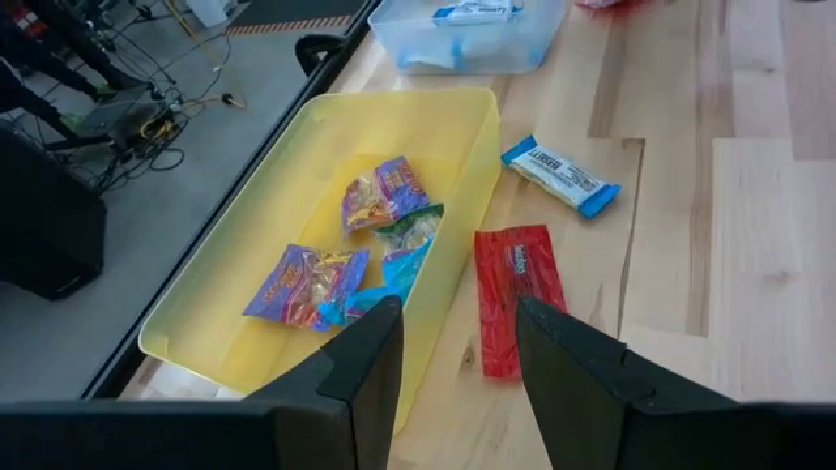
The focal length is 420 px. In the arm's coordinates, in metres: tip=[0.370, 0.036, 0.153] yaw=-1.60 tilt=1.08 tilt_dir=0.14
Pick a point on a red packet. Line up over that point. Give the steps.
Red packet: at (512, 252)
Going straight down, the gripper lands at: (529, 457)
Gap right in the image ~ 0.010 m (measured parallel to the ground, though from here the point appears left of the landing spot)
Gap up in the image ~ 0.126 m
Image right, in the arm's axes = (cos(yaw), sin(yaw)) = (cos(-1.60), sin(-1.60)) = (-0.029, -1.000)
Image up, in the arm's axes = (-sin(yaw), cos(yaw)) = (1.000, -0.029)
Move = gap right * image right + gap up * image up = 0.010 * (-0.029, -1.000) + 0.126 * (1.000, -0.029) = (0.126, -0.014) m
Goal = tip + move = (0.370, 0.036) + (0.126, -0.014) = (0.496, 0.022) m
Length of the move = sqrt(0.126**2 + (-0.014)**2) = 0.127 m
Lined up before moving (within 0.02 m)? 0.127 >= 0.02, so no
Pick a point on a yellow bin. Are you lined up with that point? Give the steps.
Yellow bin: at (434, 125)
Going straight down, the gripper lands at: (529, 457)
Gap right in the image ~ -0.035 m
Gap up in the image ~ 0.250 m
Image right, in the arm's axes = (cos(yaw), sin(yaw)) = (cos(-1.60), sin(-1.60)) = (-0.029, -1.000)
Image up, in the arm's axes = (-sin(yaw), cos(yaw)) = (1.000, -0.029)
Move = gap right * image right + gap up * image up = -0.035 * (-0.029, -1.000) + 0.250 * (1.000, -0.029) = (0.251, 0.028) m
Goal = tip + move = (0.370, 0.036) + (0.251, 0.028) = (0.621, 0.064) m
Length of the move = sqrt(0.251**2 + 0.028**2) = 0.253 m
Lined up (within 0.02 m)? 0.253 >= 0.02, so no
